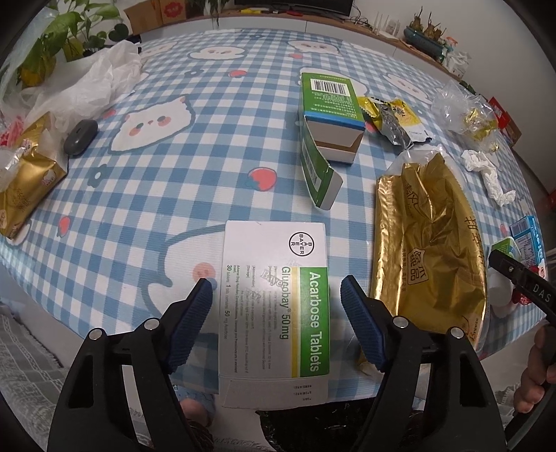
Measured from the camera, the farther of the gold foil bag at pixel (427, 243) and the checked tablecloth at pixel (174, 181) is the checked tablecloth.
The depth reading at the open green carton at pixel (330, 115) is thirteen centimetres.
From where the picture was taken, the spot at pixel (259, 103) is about twenty centimetres away.
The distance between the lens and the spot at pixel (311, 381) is eleven centimetres.
